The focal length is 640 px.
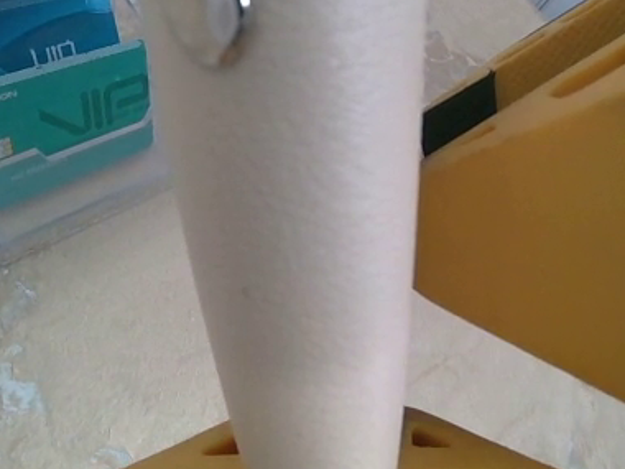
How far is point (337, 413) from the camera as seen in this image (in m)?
0.047

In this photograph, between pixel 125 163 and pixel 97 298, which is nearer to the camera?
pixel 97 298

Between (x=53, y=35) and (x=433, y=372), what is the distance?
245 mm

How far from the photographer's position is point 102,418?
0.843ft

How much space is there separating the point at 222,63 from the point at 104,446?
0.245 meters

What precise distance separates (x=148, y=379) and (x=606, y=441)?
255 millimetres

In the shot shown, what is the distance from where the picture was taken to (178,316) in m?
0.292

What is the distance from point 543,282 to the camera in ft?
0.214

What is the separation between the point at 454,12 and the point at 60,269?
1.338ft

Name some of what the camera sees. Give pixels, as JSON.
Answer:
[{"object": "clear stand", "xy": [48, 219]}]

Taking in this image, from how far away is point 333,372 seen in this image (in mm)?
46

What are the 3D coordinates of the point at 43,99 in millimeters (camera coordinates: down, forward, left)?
(-57, 268, 113)

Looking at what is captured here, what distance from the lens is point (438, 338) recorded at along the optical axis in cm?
34.8

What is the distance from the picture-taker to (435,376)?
0.334m

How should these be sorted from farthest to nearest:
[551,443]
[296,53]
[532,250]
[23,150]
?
[551,443] > [23,150] > [532,250] > [296,53]

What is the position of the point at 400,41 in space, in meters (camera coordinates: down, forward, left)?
(-0.012, 0.040, -0.006)

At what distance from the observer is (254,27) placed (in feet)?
0.118

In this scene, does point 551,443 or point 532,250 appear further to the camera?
point 551,443
